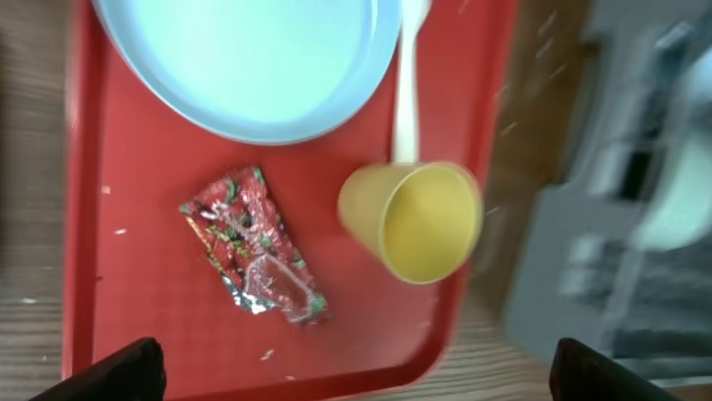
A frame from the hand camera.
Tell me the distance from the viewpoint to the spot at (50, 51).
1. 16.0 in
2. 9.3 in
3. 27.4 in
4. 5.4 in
2

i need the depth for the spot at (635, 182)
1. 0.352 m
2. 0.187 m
1

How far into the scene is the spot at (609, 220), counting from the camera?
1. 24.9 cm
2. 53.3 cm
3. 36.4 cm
3

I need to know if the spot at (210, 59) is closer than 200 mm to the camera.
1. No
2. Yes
1

